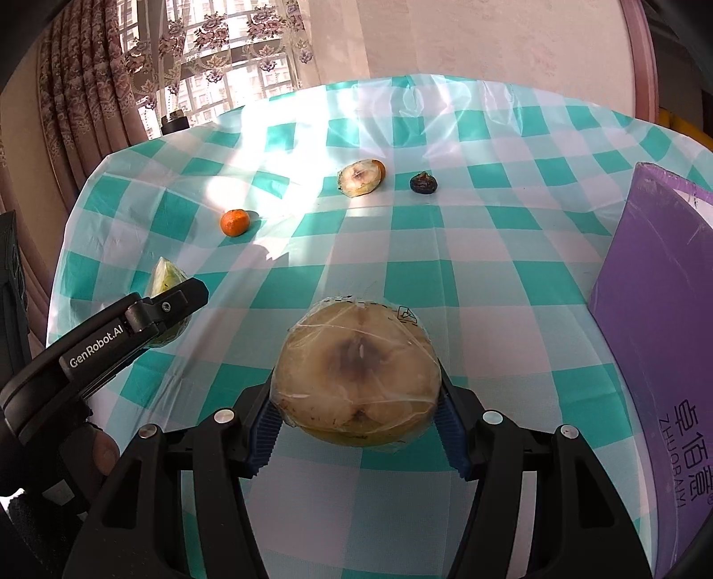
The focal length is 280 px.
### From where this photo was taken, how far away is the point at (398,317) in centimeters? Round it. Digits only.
11

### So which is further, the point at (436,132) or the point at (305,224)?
point at (436,132)

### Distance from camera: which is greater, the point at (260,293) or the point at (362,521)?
point at (260,293)

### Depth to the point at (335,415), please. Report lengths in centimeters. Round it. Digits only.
8

